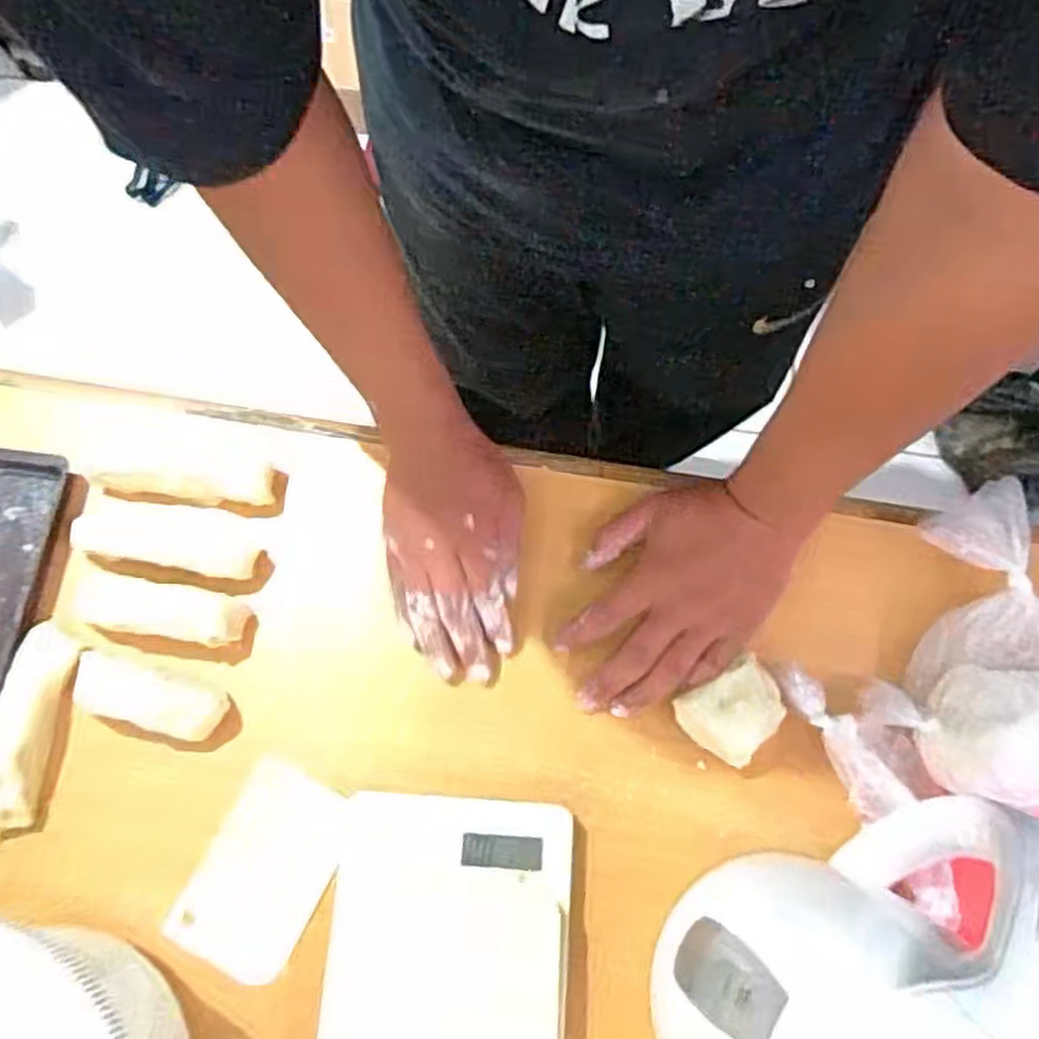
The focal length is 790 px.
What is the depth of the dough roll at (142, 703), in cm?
50.3
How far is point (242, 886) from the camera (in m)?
0.47
